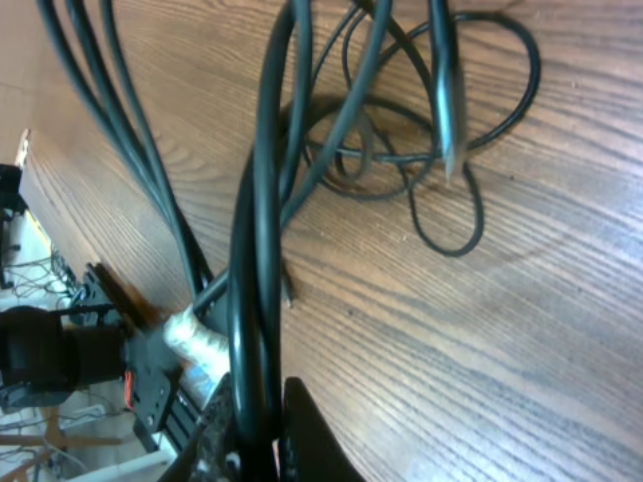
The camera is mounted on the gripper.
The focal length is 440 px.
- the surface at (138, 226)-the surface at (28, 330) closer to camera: the surface at (28, 330)
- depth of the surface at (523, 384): 0.252m
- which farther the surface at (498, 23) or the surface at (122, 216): the surface at (122, 216)
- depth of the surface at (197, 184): 0.442m
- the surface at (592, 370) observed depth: 0.233m
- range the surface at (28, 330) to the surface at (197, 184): 0.211m
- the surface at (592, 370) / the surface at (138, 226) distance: 0.465m
